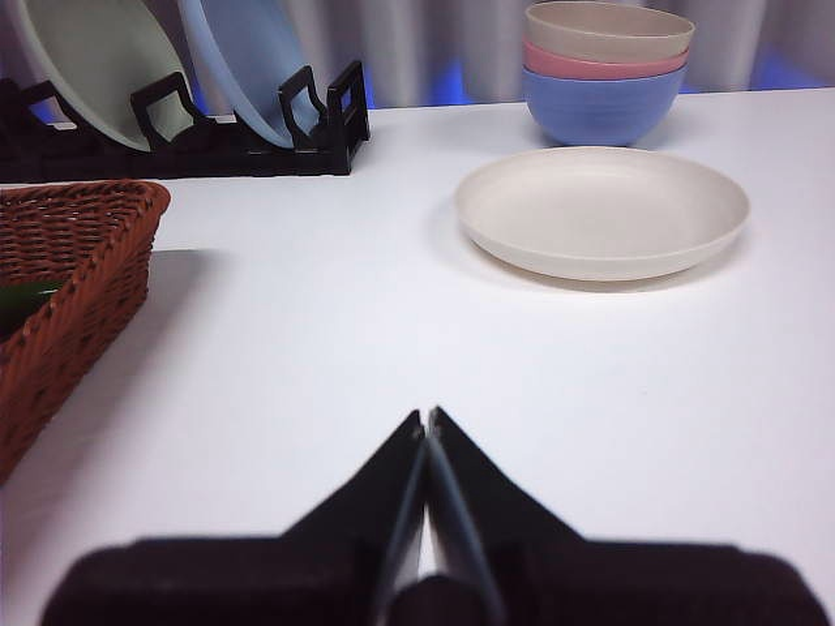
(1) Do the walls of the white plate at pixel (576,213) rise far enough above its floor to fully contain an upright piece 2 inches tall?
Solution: no
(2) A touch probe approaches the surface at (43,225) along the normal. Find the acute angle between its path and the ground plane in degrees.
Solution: 21°
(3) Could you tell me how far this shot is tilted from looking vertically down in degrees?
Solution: 56°
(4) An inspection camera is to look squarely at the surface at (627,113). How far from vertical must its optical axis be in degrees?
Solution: 69°
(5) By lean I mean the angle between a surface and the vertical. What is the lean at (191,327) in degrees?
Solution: 90°
